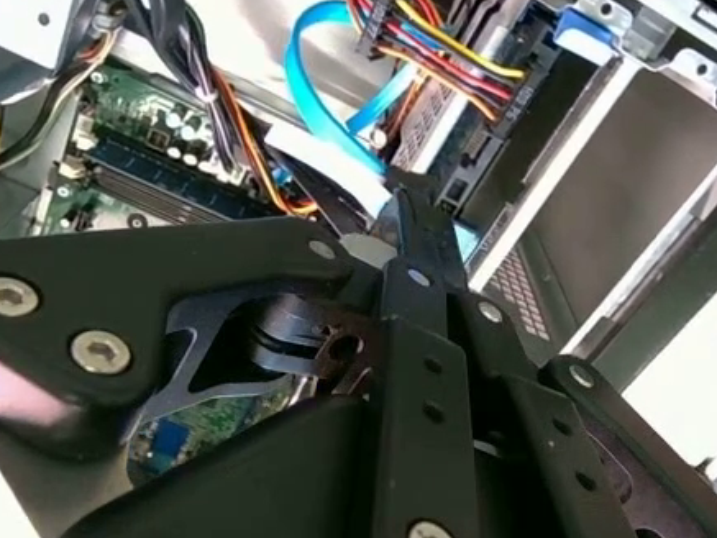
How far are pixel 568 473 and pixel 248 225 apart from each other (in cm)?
6.3

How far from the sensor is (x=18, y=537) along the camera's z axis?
6.5cm

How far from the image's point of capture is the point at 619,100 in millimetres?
324

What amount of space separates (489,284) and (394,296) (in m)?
0.186

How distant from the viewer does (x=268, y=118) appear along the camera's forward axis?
36.2 centimetres

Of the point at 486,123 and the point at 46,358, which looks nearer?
the point at 46,358

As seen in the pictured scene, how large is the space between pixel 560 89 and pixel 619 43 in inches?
0.84

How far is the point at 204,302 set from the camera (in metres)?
0.094

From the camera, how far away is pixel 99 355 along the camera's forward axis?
0.237 feet

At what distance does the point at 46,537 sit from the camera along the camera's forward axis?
0.204 feet

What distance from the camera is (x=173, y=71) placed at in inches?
11.08

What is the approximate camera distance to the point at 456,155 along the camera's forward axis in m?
0.220

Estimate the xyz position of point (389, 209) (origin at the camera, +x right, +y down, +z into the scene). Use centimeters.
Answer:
(0.7, -1.4, 15.4)

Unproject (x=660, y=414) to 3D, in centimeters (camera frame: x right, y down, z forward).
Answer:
(22.1, 10.6, 46.8)

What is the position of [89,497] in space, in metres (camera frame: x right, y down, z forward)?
(-0.028, 0.024, 0.068)

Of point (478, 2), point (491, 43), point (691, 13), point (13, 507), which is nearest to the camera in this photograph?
point (13, 507)

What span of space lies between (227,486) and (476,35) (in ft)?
0.688

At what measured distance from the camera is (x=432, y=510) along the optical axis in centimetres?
6.8

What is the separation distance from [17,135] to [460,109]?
270mm

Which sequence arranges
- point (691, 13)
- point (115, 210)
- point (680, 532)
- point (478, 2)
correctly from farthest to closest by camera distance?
1. point (115, 210)
2. point (478, 2)
3. point (691, 13)
4. point (680, 532)

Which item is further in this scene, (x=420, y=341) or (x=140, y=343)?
(x=420, y=341)

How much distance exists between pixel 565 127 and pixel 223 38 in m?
0.209

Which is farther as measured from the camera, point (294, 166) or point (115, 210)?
point (115, 210)
